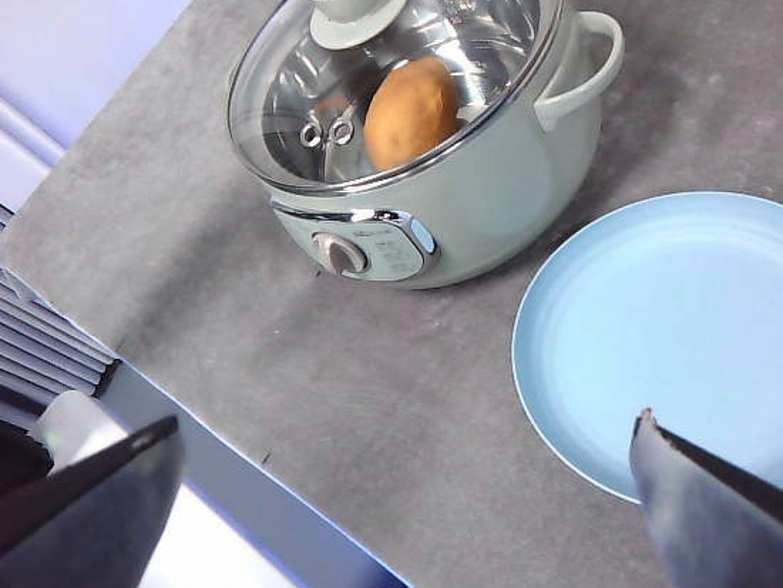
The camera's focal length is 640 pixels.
[request] what's the in-plane offset to the pale green steamer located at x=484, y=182 from the tool tip's line
Round it.
[reply] right: 2 inches, then up: 0 inches
[request] In image terms, is the light blue plate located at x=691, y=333 left of the end effector? (Y/N)
[reply] N
[request] How far to go forward till I'm level with the orange-brown potato? Round it.
[reply] roughly 13 inches
[request] How far ahead of the fingertips, in the direction they point, is the pale green steamer? Round it.
[reply] roughly 11 inches
[request] For the hand to aim right at the orange-brown potato, up or down according to its camera?
[reply] up
[request] How far ahead, along the approach direction, is the light blue plate from the gripper fingers? Round it.
[reply] roughly 9 inches
